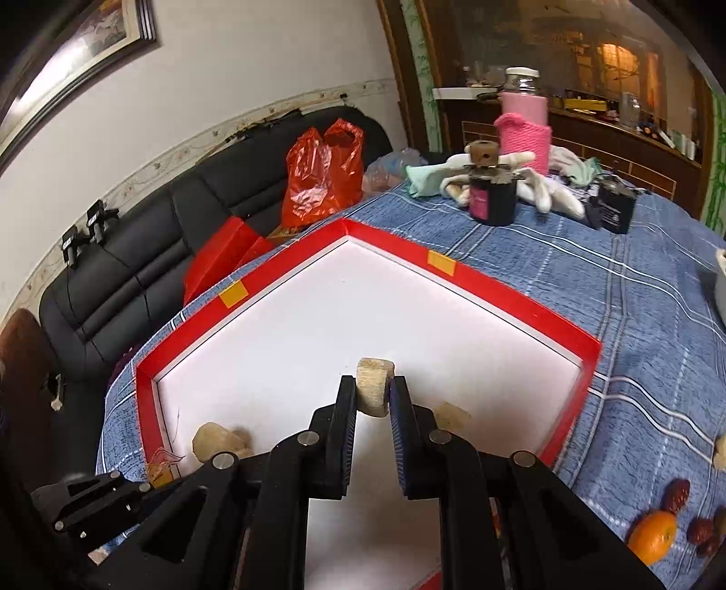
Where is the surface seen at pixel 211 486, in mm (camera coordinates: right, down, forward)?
(-42, 46, 54)

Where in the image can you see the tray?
[499, 291]

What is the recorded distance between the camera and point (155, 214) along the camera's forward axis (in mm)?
744

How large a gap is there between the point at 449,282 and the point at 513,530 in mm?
182

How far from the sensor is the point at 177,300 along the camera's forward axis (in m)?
0.83

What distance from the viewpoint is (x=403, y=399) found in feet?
0.33

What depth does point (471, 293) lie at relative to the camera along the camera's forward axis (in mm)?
199

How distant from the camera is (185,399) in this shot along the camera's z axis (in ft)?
0.61

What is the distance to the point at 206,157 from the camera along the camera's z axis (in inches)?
35.95

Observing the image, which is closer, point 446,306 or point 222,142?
point 446,306

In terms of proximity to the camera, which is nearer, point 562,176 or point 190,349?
point 190,349

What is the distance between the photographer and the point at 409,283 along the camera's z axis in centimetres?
22.8

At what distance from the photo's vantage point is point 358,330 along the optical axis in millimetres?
203

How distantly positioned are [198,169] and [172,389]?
3.336ft

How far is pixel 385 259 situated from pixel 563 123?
1.02 m

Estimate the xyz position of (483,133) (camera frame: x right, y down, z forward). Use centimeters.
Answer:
(49.7, -78.8, 97.6)

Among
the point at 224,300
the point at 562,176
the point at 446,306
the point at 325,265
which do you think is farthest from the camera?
the point at 562,176
